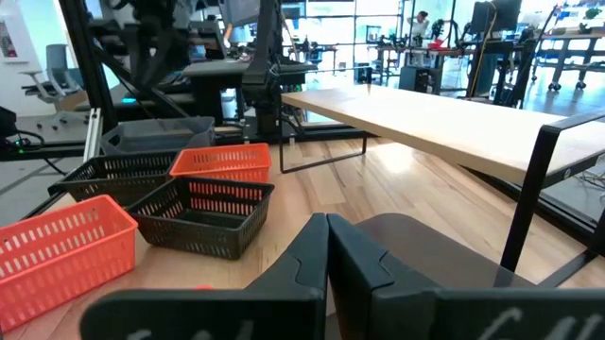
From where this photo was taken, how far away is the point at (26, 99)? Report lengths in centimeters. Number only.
348.7
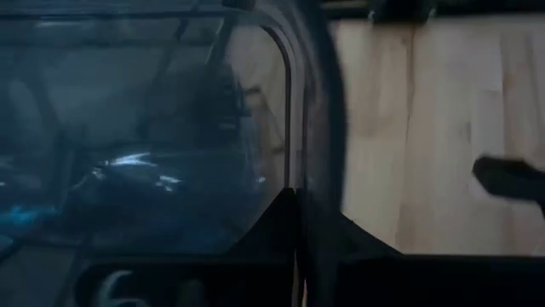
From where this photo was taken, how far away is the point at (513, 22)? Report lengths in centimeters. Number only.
47.7
